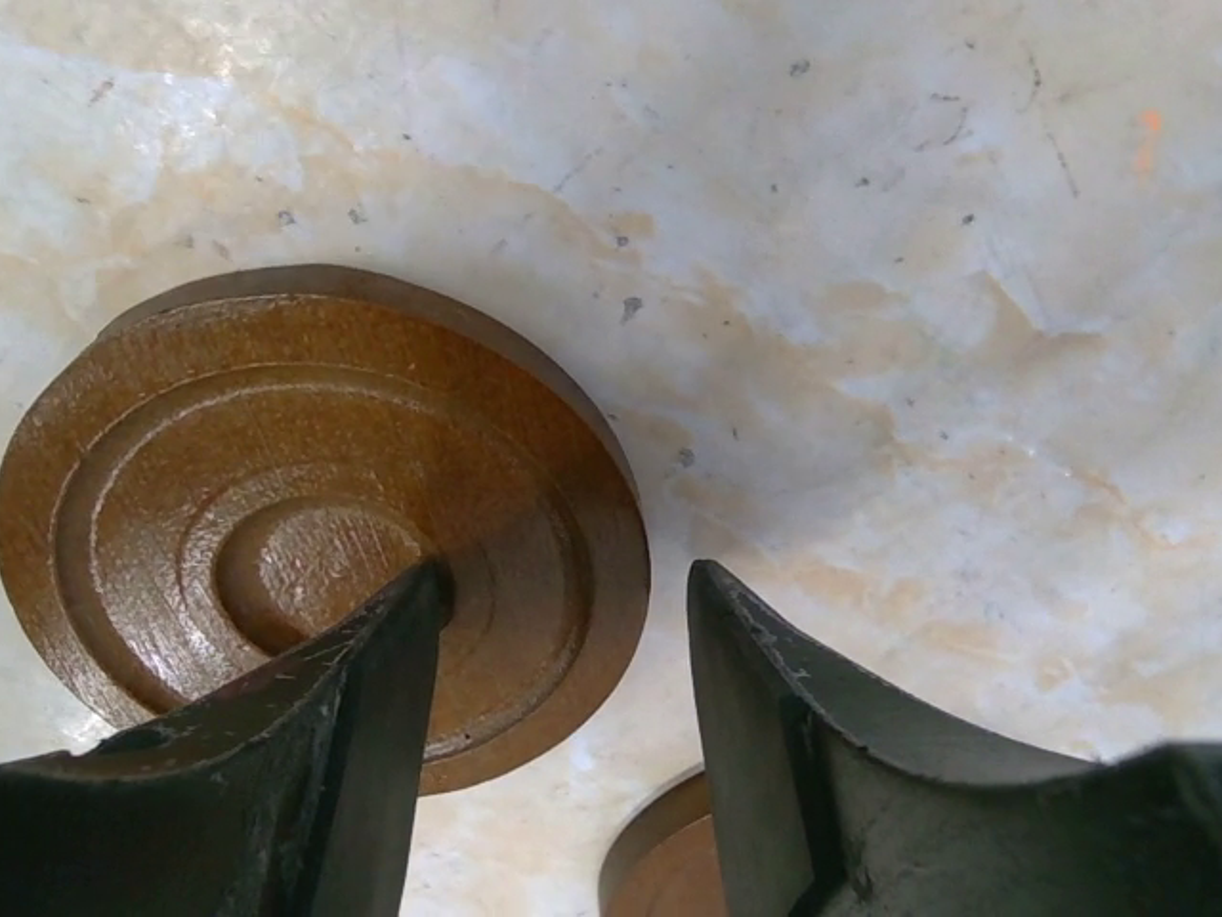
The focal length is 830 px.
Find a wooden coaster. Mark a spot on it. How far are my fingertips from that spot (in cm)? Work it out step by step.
Where the fingertips would meet: pixel (562, 578), depth: about 14.9 cm
Wooden coaster: pixel (306, 430), depth: about 12.7 cm
Ahead = object depth - fingertip depth = 12.7 - 14.9 = -2.2 cm
Right of the fingertips: about -3.9 cm
Down from the fingertips: about -2.6 cm
Straight-line distance = sqrt(ahead^2 + right^2 + down^2) = sqrt((-2.2)^2 + (-3.9)^2 + (-2.6)^2) = 5.2 cm
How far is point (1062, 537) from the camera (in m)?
0.160
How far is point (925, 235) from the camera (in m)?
0.126
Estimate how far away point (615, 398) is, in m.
0.138
